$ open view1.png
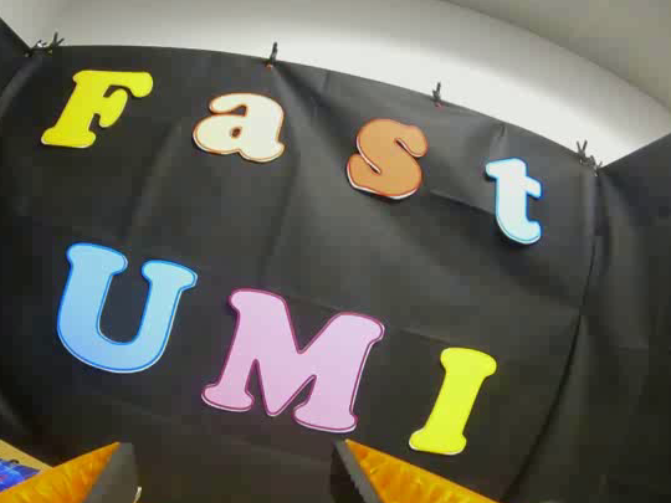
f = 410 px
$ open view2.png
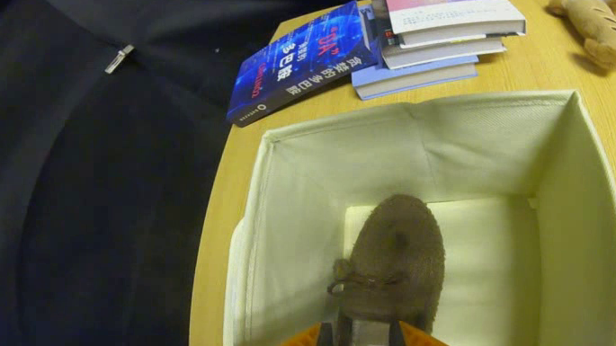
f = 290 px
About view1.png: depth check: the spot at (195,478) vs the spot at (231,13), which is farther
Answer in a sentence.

That's the spot at (231,13).

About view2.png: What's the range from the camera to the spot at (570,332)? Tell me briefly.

9.6 cm, roughly.

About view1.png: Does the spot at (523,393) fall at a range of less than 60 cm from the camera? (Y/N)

N

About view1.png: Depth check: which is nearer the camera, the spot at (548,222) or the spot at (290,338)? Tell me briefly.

The spot at (290,338), by the look of it.

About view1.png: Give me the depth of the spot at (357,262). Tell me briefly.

About 95.0 cm.

